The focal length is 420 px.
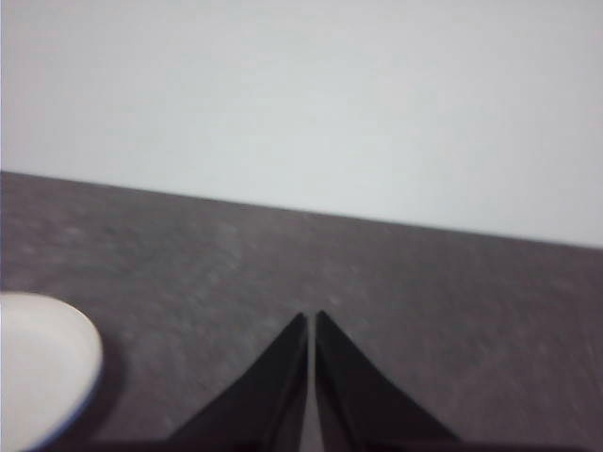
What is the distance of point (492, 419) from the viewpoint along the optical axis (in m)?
0.367

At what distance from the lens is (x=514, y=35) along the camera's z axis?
1.977 feet

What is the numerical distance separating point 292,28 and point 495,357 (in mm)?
524

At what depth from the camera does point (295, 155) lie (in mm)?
726

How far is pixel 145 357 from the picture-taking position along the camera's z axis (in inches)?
15.88

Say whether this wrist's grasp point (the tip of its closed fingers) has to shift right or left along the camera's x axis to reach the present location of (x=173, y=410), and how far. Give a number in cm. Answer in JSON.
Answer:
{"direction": "left", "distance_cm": 11.1}

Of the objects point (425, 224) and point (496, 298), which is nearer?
point (496, 298)

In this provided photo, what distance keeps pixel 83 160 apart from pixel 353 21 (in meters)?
0.541

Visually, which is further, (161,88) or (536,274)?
(161,88)

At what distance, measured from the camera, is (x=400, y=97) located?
0.660 metres

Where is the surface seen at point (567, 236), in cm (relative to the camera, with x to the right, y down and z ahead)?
(43.4, 2.0, 71.7)

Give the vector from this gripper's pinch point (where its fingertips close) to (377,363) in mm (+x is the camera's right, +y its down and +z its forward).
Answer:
(66, 107, 298)

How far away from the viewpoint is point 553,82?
62.0 centimetres

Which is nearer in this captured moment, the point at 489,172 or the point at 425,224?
the point at 489,172

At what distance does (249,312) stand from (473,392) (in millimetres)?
243

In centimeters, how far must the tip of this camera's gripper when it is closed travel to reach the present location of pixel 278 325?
35.1

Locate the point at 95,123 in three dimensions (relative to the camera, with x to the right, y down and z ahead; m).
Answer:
(-0.377, -0.179, 0.755)

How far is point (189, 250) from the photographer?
23.89 inches

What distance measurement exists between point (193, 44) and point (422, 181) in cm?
42.9

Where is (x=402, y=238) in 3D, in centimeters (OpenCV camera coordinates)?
(15.4, 2.3, 69.7)

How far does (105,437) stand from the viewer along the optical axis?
321 mm

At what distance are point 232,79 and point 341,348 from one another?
2.160ft

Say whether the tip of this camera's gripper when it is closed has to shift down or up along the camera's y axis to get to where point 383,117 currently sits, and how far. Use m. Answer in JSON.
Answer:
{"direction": "up", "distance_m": 0.201}

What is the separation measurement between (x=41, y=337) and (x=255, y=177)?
1.412 feet

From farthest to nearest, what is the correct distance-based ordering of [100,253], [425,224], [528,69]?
[425,224]
[528,69]
[100,253]

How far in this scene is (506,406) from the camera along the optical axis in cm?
38.2

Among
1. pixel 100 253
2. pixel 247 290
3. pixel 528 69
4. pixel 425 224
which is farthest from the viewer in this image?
pixel 425 224
